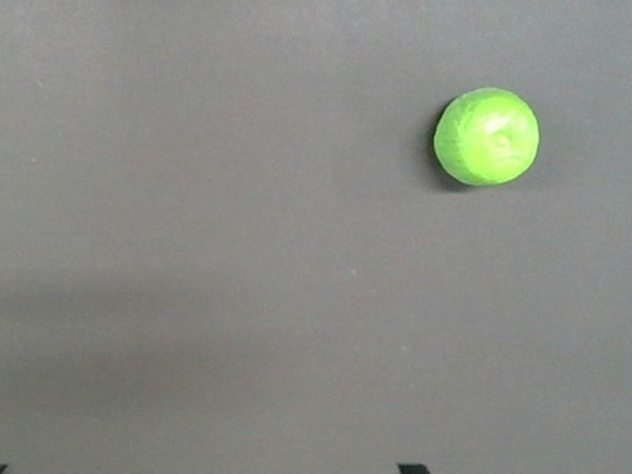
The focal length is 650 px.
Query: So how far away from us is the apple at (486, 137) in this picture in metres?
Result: It's roughly 0.466 meters from the lens.
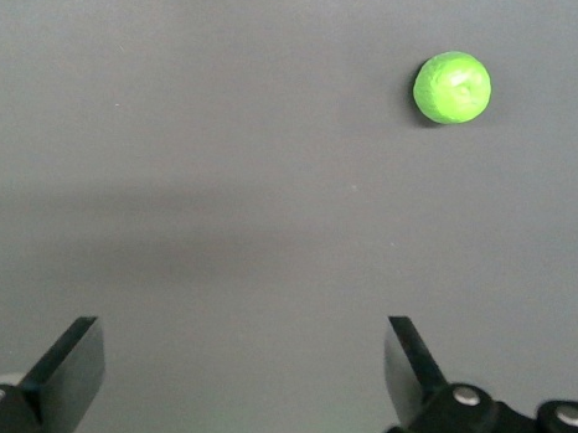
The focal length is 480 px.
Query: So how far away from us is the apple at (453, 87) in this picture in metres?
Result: It's roughly 0.471 meters from the lens.
